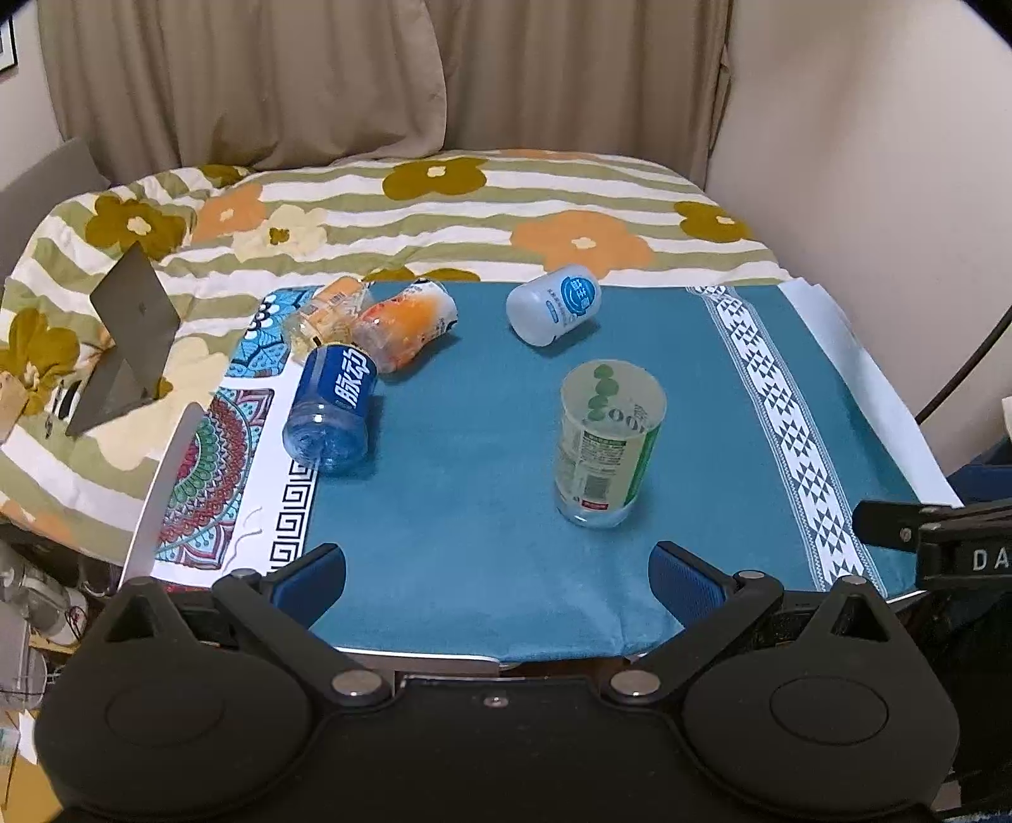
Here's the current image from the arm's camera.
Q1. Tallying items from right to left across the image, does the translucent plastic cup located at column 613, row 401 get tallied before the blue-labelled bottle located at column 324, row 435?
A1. Yes

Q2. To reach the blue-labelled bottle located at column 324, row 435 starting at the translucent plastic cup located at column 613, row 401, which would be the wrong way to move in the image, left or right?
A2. Right

